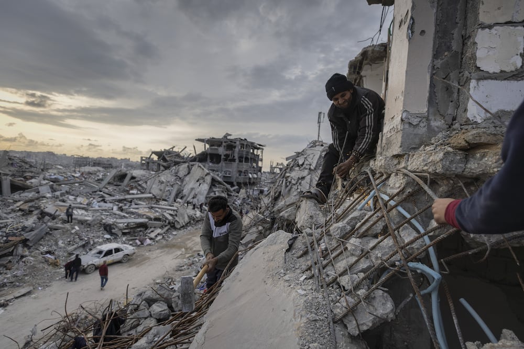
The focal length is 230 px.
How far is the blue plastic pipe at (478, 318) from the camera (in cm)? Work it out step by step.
Edge pixels: (461, 298), (496, 343)
True size ~ 40.0 cm
Size in pixels = sqrt((496 - 461)**2 + (343 - 298)**2) = 57 px
Distance = focal length * true size / size in pixels = 230 * 40.0 / 57 = 161.4 cm
